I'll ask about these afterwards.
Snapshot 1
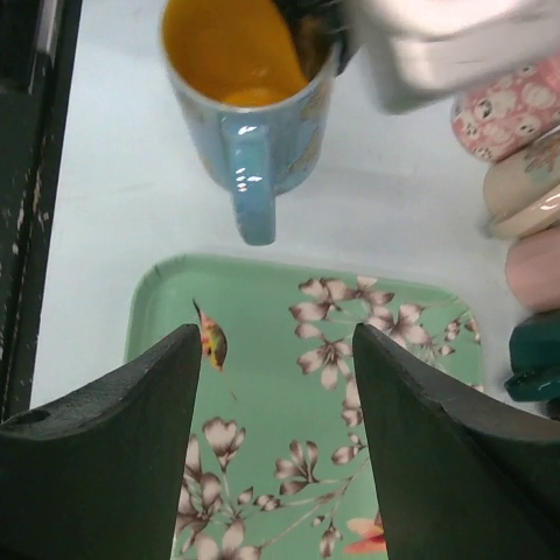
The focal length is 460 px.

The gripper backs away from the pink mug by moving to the left.
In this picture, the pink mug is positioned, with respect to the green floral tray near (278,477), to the right.
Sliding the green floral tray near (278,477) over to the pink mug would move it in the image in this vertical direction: up.
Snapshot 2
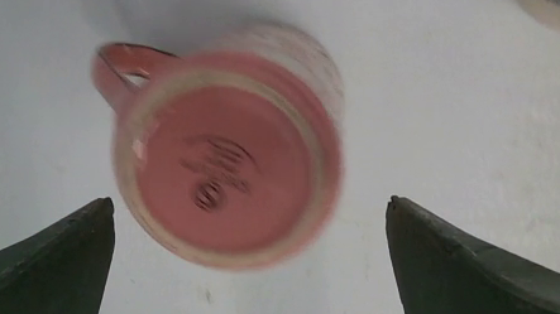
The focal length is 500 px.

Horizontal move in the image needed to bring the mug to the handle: left.
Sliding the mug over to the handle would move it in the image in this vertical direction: up.
